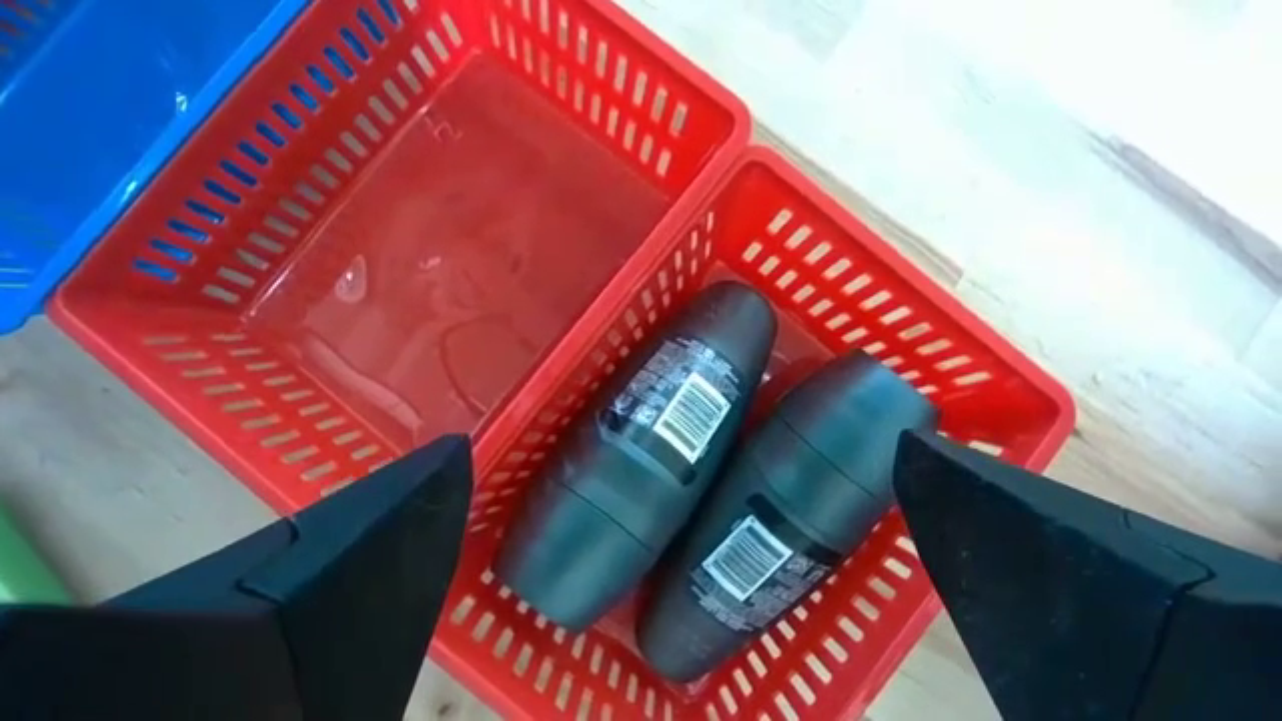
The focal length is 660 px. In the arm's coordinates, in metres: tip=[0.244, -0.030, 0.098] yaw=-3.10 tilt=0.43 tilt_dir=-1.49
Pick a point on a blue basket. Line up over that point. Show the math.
Blue basket: at (123, 69)
Spot straight below the gripper: (681, 445)
Gap right in the image ≈ -0.188 m
Gap up in the image ≈ 0.126 m
Image right, in the arm's axes = (cos(yaw), sin(yaw)) = (cos(-3.10), sin(-3.10)) = (-0.999, -0.042)
Image up, in the arm's axes = (-sin(yaw), cos(yaw)) = (0.042, -0.999)
Move = gap right × image right + gap up × image up = -0.188 × (-0.999, -0.042) + 0.126 × (0.042, -0.999) = (0.193, -0.118) m
New position = tip + move = (0.244, -0.030) + (0.193, -0.118) = (0.437, -0.148) m
Length of the move = √(0.193² + (-0.118)²) = 0.226 m
Lined up already (within 0.02 m)? 0.226 ≥ 0.02, so no
